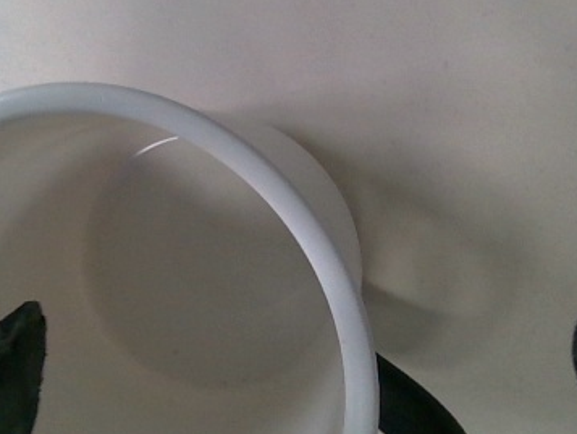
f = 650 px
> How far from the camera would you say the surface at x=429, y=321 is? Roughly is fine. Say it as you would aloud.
One hundred eighty-three millimetres
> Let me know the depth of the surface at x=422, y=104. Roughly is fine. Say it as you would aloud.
One hundred seventy-six millimetres
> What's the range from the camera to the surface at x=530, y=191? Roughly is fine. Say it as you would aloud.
One hundred seventy-five millimetres
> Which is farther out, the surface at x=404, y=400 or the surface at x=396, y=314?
The surface at x=396, y=314
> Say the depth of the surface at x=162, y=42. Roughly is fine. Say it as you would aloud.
One hundred eighty-two millimetres
